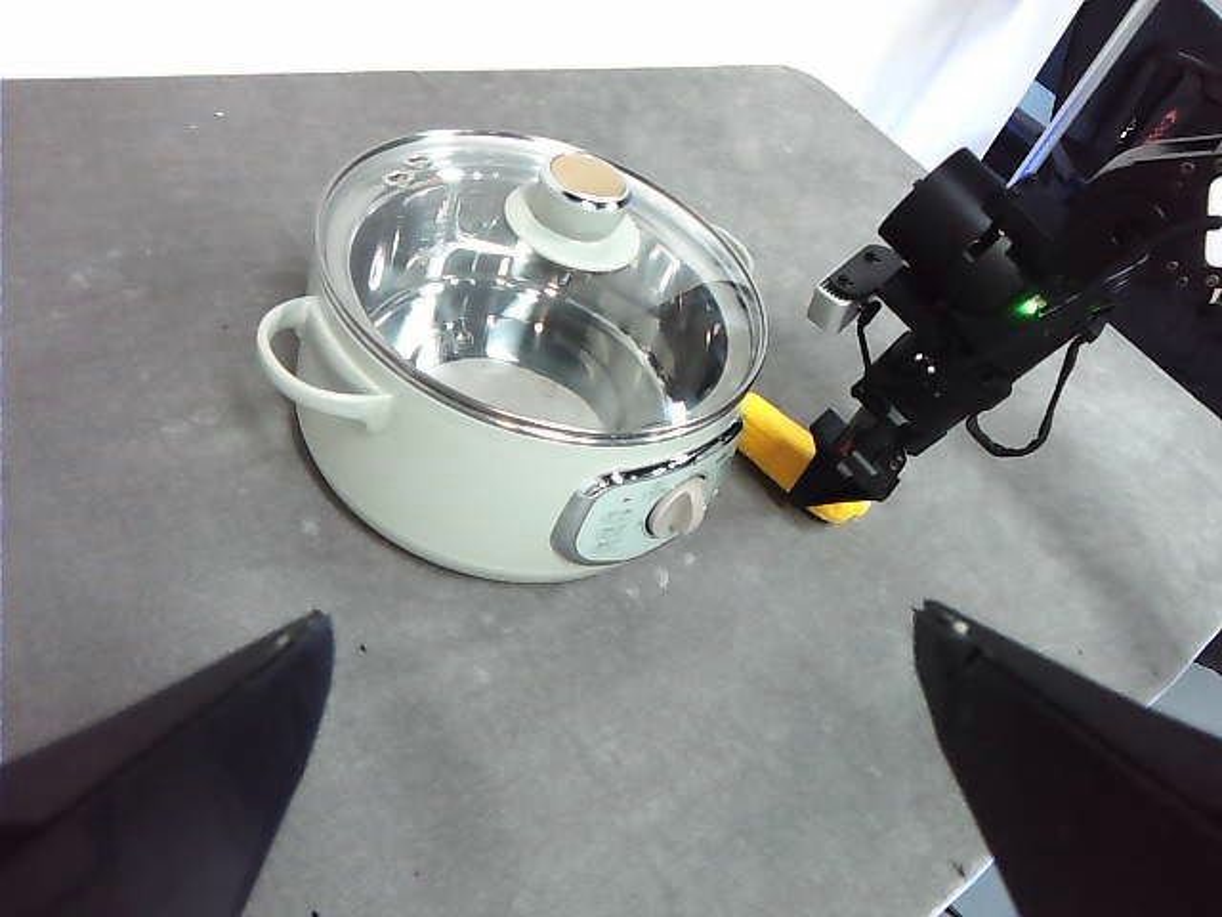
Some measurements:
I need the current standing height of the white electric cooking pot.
8 inches.
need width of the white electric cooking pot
9 inches.
